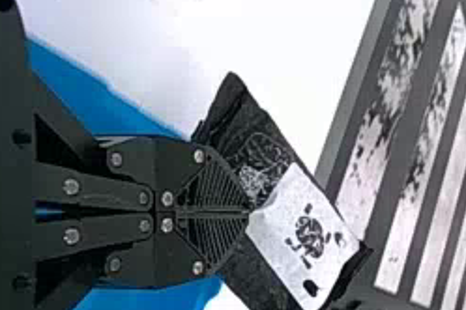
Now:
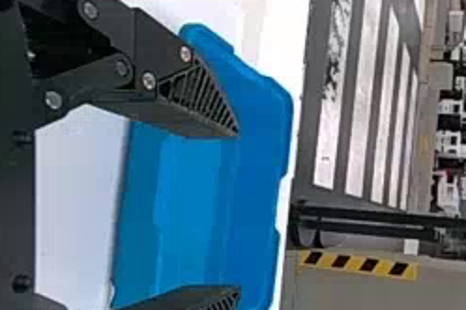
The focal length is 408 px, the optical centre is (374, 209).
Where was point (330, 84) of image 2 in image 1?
[411, 185]
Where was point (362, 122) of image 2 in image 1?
[442, 226]
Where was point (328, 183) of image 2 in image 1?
[392, 287]
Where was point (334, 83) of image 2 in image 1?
[416, 183]
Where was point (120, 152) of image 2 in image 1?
out of view
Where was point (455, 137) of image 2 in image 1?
out of view
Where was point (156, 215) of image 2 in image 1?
out of view
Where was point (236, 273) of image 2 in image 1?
out of view
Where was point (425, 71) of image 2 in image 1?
out of view
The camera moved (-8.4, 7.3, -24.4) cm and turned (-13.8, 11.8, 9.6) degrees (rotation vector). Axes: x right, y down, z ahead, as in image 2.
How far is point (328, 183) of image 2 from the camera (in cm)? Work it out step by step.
Match in image 1: (392, 287)
Lens distortion: small
Without the rotation = (392, 287) rotated by (13.8, -11.8, -9.6) degrees = (312, 191)
Disparity in x = 312 - 328 = -16 px
Pixels from centre = 312 - 374 = -62 px
Depth = (focal length * move right - pixels from centre * move ahead) / disparity = (408 * (-8.4) - (-62) * (-24.4)) / (-16) = (-3427.2 - 1512.8) / (-16) = -4940 / (-16) = 308.8 cm
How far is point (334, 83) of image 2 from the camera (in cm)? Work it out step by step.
Match in image 1: (416, 183)
Lens distortion: small
Without the rotation = (416, 183) rotated by (13.8, -11.8, -9.6) degrees = (318, 81)
Disparity in x = 318 - 334 = -16 px
Pixels from centre = 318 - 374 = -56 px
Depth = (focal length * move right - pixels from centre * move ahead) / disparity = (408 * (-8.4) - (-56) * (-24.4)) / (-16) = (-3427.2 - 1366.4) / (-16) = -4793.6 / (-16) = 299.6 cm
